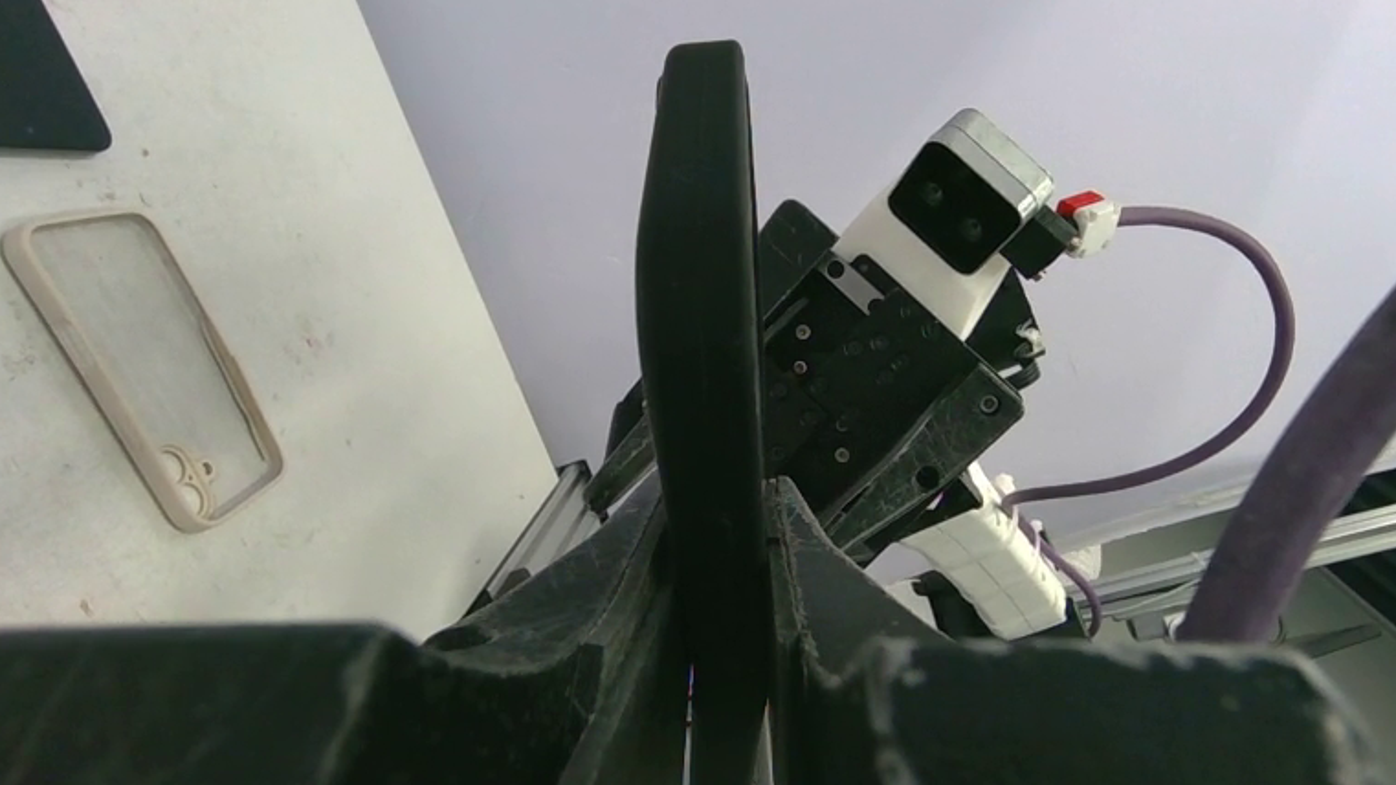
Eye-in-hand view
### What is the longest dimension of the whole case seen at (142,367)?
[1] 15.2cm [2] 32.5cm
1

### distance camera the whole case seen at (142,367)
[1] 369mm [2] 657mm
1

